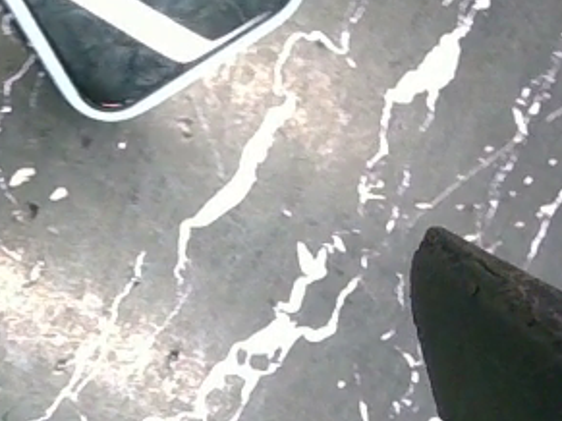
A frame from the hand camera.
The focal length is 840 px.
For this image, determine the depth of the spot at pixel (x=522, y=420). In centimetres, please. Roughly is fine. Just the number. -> 11
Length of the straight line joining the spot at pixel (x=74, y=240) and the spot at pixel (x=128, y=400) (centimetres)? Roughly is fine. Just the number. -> 5
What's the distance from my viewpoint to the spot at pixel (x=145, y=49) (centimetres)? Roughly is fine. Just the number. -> 22
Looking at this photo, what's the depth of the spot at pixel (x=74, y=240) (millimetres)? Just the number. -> 235
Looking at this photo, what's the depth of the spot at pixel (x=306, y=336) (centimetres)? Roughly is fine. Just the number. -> 27
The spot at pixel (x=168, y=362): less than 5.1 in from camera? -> no
